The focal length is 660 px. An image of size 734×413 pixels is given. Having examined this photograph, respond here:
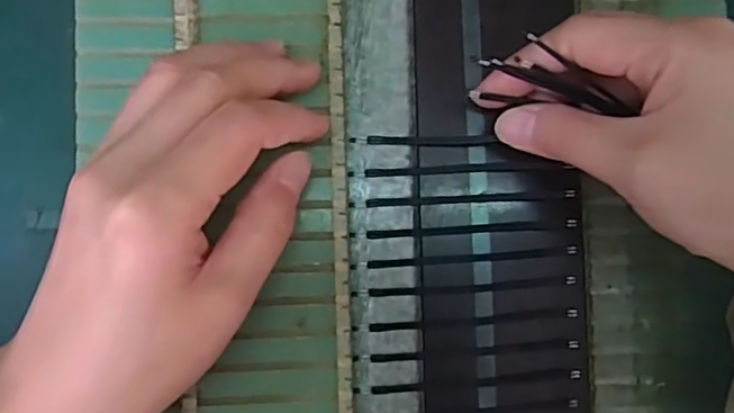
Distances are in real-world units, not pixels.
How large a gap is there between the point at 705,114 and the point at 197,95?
0.505ft

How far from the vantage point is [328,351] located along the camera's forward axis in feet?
0.815

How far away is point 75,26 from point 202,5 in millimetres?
49

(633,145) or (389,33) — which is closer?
(633,145)

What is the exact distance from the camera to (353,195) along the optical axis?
258 millimetres

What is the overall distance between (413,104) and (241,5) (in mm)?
76

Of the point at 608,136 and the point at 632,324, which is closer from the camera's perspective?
the point at 608,136

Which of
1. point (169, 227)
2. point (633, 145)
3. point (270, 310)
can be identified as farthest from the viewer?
point (270, 310)

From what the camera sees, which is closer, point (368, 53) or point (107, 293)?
point (107, 293)

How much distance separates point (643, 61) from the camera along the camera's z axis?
0.205 metres

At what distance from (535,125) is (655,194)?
51mm

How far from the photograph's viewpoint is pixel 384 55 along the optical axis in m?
0.262

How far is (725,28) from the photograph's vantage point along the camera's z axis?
0.191 m

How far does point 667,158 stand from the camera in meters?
0.201

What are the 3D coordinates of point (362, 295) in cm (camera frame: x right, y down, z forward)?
(-0.2, 3.5, 25.5)

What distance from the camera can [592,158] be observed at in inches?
8.68

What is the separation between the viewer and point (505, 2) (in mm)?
267

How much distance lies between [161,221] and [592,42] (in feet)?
0.481

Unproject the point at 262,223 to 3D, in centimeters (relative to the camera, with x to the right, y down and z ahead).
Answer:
(-3.4, 0.6, 21.4)

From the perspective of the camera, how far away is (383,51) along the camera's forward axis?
10.34 inches

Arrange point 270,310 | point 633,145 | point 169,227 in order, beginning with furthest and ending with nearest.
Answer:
point 270,310
point 633,145
point 169,227

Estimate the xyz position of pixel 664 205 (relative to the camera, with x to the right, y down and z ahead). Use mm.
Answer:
(94, 0, 205)

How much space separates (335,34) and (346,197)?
6.3 centimetres
